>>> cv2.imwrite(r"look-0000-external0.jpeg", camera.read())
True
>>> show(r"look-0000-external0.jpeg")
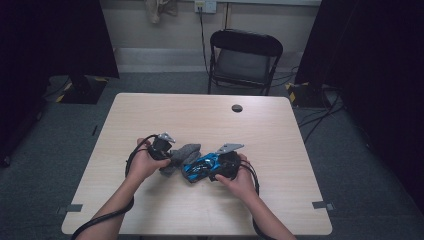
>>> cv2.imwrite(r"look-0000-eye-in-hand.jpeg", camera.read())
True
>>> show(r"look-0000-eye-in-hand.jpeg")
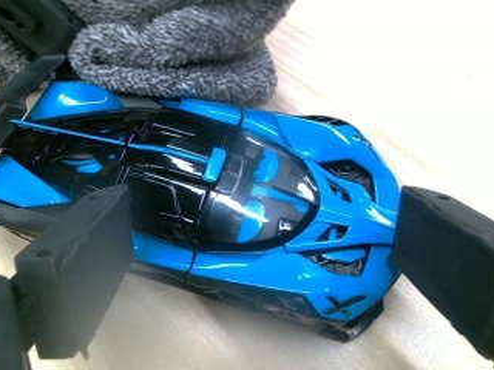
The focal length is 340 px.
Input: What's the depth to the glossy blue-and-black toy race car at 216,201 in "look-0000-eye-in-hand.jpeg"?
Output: around 9.3 cm
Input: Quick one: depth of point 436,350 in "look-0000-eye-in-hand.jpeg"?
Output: around 10.2 cm
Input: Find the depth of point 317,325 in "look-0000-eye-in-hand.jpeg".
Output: around 9.1 cm
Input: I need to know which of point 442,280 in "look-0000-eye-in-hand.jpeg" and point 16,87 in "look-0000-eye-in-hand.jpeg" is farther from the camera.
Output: point 16,87 in "look-0000-eye-in-hand.jpeg"
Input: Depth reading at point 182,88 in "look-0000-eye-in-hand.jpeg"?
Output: around 11.6 cm
